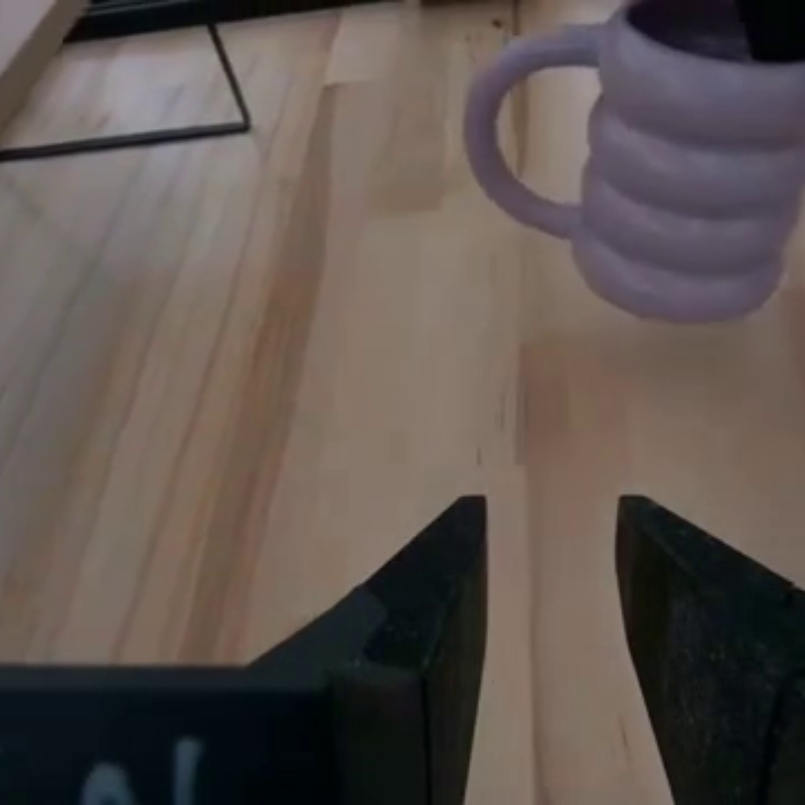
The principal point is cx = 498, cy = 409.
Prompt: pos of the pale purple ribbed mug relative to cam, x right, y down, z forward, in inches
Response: (2.6, -3.4, 8.9)

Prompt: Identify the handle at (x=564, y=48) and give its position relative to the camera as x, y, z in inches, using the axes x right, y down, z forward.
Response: (0.9, -4.8, 9.6)

